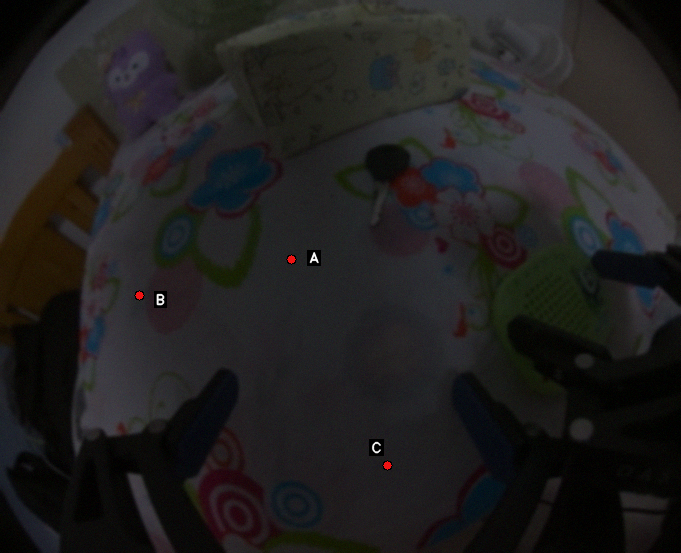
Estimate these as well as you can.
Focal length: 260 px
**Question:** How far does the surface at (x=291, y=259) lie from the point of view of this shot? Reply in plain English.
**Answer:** Measured from the camera, the surface at (x=291, y=259) is 0.147 metres away.

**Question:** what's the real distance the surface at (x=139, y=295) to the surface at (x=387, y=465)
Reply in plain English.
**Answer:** As the crow flies, the surface at (x=139, y=295) to the surface at (x=387, y=465) is 0.202 metres.

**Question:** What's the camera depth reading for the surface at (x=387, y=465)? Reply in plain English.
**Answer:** The depth of the surface at (x=387, y=465) is 0.101 metres.

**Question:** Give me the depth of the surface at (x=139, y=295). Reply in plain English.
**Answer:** The surface at (x=139, y=295) sits 0.157 metres from the camera.

